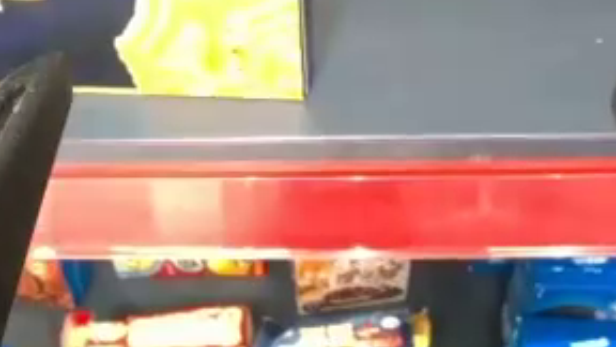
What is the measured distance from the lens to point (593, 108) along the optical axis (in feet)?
0.85

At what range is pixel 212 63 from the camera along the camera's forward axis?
24.9 centimetres

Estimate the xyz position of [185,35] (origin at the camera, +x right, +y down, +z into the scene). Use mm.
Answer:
(-43, -47, 239)

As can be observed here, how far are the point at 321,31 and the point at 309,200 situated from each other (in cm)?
7.6

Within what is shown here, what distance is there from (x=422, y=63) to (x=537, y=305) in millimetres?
285

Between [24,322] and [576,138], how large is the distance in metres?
0.52

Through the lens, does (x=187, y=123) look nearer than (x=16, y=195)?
No

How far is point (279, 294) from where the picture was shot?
619 millimetres

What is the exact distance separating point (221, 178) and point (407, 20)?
106mm

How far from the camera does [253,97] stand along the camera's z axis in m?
0.26

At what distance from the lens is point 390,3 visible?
29.8 centimetres

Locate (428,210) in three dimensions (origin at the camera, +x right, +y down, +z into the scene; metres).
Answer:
(0.043, 0.013, 0.254)

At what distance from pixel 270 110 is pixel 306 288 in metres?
0.34

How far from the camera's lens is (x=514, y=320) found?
0.54 m

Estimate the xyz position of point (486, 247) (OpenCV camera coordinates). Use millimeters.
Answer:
(65, 27, 261)

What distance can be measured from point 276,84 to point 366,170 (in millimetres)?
45

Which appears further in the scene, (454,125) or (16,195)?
(454,125)

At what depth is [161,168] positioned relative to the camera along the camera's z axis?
0.824 ft

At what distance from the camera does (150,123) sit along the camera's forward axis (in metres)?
0.26

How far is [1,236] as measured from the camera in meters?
0.09
